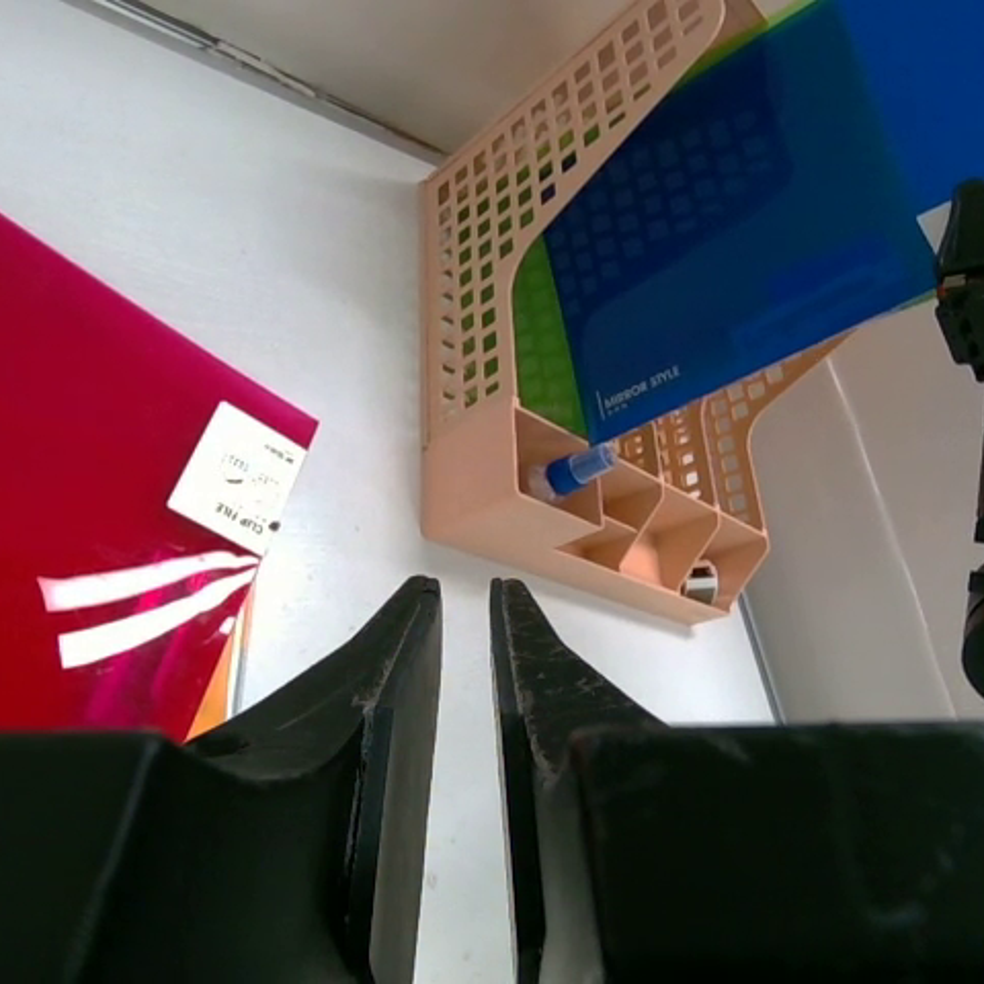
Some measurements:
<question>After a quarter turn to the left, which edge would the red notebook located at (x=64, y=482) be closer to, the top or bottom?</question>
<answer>Bottom.</answer>
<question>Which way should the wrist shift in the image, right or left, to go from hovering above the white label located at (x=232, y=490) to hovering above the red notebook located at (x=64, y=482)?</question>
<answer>Left.</answer>
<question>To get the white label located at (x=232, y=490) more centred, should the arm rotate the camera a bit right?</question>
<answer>No.</answer>
